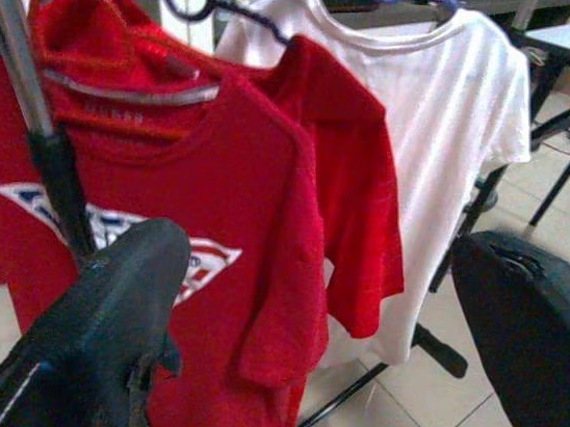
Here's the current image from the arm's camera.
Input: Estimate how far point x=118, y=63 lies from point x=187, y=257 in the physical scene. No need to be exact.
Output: 251 millimetres
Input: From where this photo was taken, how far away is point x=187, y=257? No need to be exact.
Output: 102 millimetres
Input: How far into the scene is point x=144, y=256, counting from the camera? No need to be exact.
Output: 78 millimetres
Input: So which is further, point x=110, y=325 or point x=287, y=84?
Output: point x=287, y=84
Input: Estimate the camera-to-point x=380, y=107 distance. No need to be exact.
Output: 332 millimetres
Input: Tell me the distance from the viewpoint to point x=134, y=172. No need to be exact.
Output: 340 millimetres
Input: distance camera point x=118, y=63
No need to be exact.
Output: 301 millimetres
